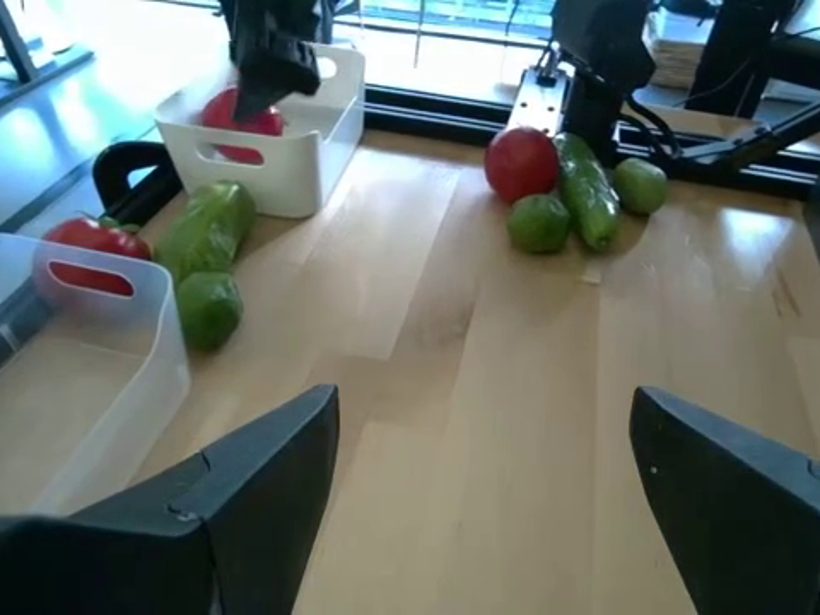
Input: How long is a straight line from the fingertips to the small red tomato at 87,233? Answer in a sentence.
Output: It's 34.9 cm.
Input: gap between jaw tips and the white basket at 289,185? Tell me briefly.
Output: Estimated at 38.8 cm.
